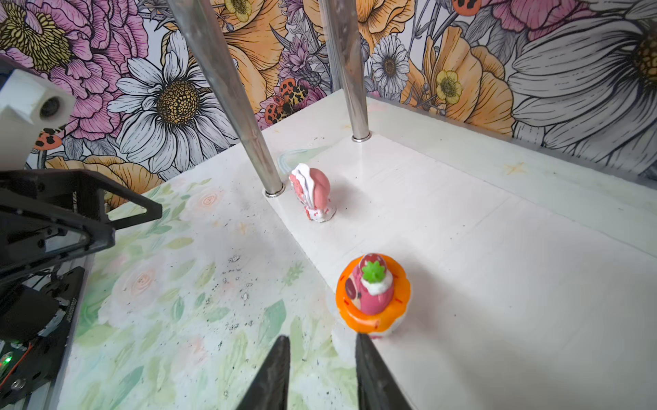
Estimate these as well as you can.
Question: which direction should the robot hand go, and how much, to face the pink pig @ (311, 184) straight on
(in inches)
Answer: 0.3 inches to the left and 0.5 inches up

Question: Say whether the arm needs to shift left or right to align with the metal leg @ (195, 16).
Answer: Left

Question: Would moving the gripper 9 inches in its pointing direction leave it still before the pink pig @ (311, 184)? Yes or no?
Answer: No

Question: How far are the gripper fingertips from the orange-rimmed toy @ (379, 323)? (in inches)
Answer: 2.6 inches

Question: What's the approach-axis offset to the metal leg @ (195, 16) from the fingertips? (in inches)
Answer: 7.3 inches

